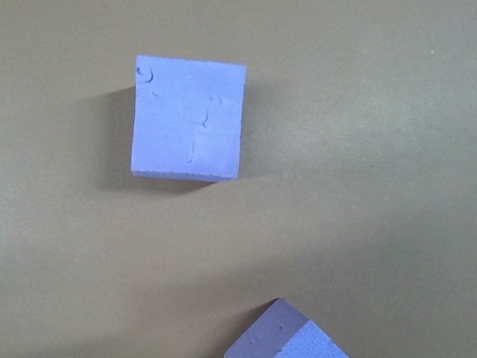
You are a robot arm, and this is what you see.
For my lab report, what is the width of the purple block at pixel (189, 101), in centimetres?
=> My estimate is 5.8 cm.
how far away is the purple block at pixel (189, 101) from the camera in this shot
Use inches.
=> Its depth is about 8.9 in.
